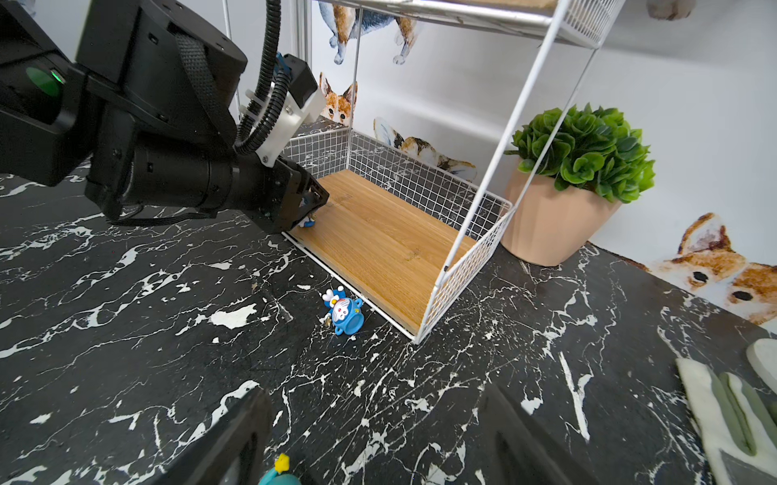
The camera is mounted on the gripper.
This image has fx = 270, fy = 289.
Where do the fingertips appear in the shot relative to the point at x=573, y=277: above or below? below
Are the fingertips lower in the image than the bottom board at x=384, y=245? yes
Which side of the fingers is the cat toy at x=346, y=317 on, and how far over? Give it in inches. left 1.2in
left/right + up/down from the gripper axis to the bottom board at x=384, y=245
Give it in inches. right 0.3in; down 2.9in
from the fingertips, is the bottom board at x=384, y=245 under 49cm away yes
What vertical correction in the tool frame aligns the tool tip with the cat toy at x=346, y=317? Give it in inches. down 3.3in
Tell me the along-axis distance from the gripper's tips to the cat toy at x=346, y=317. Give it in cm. 13.9cm
